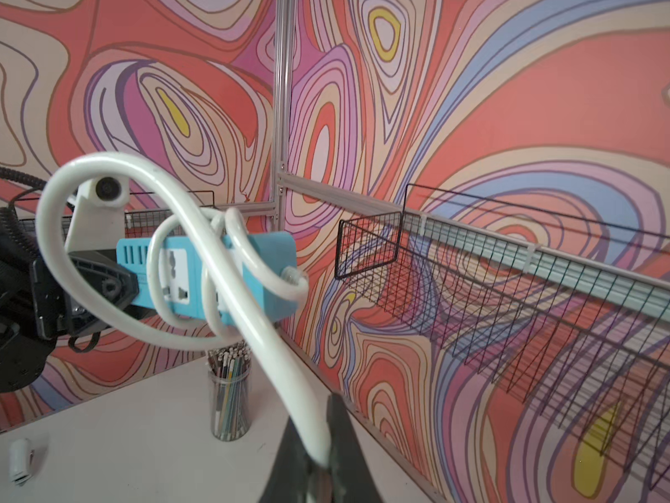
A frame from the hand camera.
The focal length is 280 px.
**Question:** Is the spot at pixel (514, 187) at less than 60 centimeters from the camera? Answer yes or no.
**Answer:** yes

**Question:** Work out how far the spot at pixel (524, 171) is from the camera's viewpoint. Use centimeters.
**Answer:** 40.8 centimeters

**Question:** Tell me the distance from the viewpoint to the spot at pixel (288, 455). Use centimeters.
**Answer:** 6.8 centimeters

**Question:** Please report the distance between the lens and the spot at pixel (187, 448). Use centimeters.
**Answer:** 53.2 centimeters

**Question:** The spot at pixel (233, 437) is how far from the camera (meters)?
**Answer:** 0.557 meters

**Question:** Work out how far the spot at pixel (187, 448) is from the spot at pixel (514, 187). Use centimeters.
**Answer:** 71.2 centimeters

